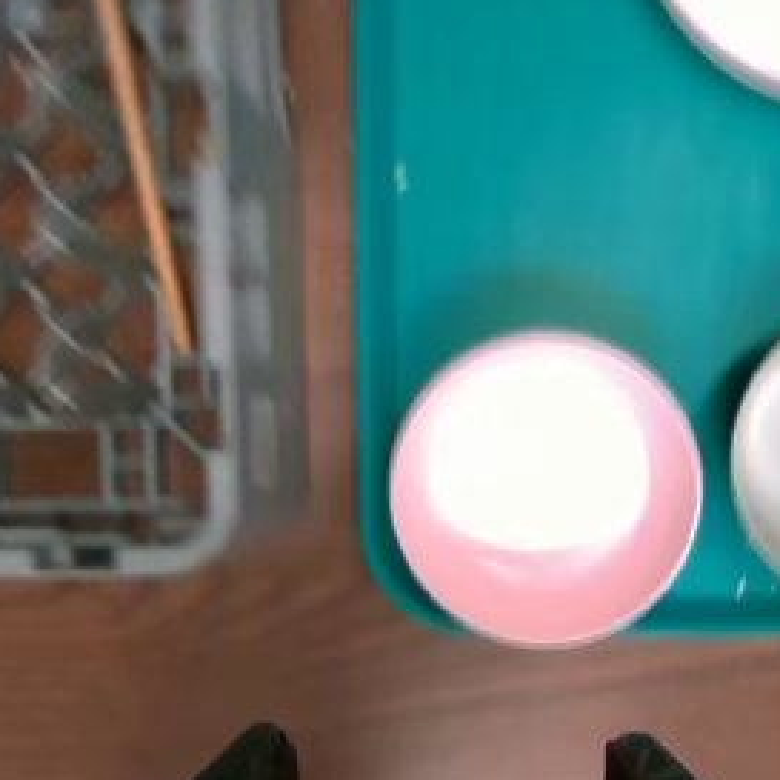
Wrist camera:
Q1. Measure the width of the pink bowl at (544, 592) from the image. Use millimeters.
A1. Just about 119 millimeters.

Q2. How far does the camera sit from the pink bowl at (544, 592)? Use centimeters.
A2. Approximately 37.6 centimeters.

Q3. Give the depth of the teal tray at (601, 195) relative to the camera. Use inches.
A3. About 15.6 inches.

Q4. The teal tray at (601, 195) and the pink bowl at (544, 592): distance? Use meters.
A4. It comes to 0.170 meters.

